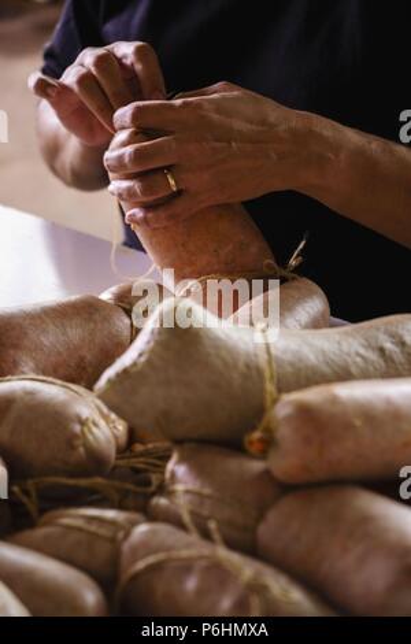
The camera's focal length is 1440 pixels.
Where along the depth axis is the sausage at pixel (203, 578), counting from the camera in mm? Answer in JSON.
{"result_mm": 872}
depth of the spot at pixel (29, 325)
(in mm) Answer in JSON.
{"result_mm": 1125}
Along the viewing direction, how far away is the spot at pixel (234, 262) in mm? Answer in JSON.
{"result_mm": 1249}
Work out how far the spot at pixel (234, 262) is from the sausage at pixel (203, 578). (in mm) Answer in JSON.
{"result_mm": 431}
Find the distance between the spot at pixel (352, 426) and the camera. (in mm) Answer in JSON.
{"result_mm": 915}
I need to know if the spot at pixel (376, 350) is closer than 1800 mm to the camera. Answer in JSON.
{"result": true}
